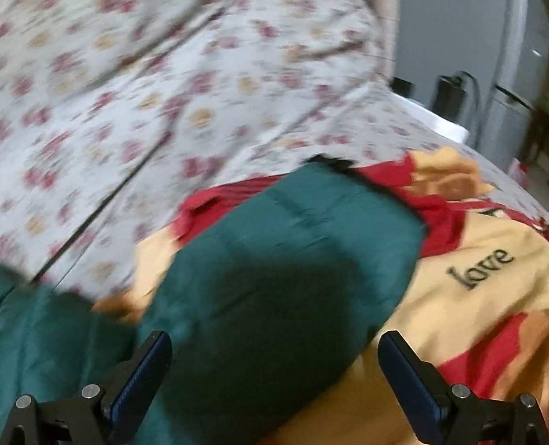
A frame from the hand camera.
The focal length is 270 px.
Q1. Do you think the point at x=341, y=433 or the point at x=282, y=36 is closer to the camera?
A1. The point at x=341, y=433 is closer to the camera.

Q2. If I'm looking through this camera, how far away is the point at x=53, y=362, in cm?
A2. Looks like 11.4 cm.

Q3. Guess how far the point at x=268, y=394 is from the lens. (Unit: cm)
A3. 11.8 cm from the camera.

